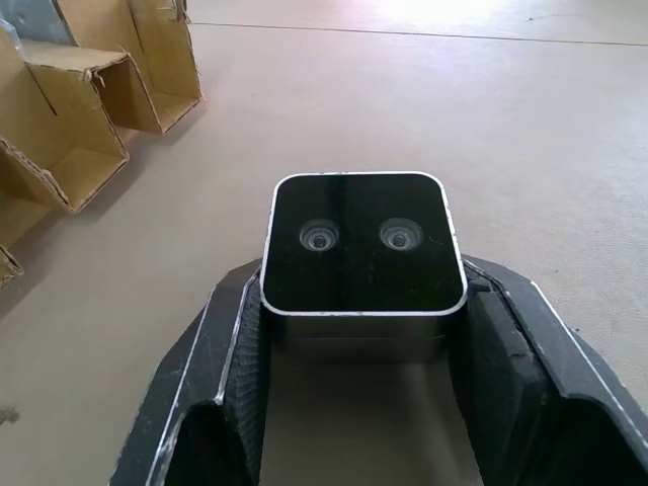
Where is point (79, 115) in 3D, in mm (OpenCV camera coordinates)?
(-75, -39, 124)

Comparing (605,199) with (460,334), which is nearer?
(460,334)

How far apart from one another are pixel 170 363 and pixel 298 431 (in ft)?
0.104

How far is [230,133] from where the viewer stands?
0.150m

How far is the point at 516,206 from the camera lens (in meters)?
0.116

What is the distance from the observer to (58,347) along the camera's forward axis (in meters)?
0.094

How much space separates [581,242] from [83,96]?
148mm

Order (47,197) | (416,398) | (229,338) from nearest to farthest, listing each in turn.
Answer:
(229,338)
(416,398)
(47,197)

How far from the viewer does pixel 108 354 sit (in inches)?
3.62

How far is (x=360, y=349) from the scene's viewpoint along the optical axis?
3.21 inches

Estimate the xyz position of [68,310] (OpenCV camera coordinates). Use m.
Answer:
(-0.064, 0.018, 0.101)

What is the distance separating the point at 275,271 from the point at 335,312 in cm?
1.5

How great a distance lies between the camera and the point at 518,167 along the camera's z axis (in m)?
0.128

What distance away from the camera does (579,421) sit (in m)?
0.055

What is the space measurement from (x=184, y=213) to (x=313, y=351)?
64 mm

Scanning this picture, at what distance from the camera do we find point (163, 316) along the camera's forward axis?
0.098 metres

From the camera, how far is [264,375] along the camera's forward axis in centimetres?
7.7

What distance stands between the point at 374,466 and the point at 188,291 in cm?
6.0

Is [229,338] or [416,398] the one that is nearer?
[229,338]

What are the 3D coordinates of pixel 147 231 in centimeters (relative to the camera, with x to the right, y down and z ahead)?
(-5.1, -0.3, 11.8)

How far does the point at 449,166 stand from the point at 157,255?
93 mm

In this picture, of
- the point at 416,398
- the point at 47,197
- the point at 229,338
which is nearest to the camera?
the point at 229,338

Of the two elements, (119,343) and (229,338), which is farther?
(119,343)
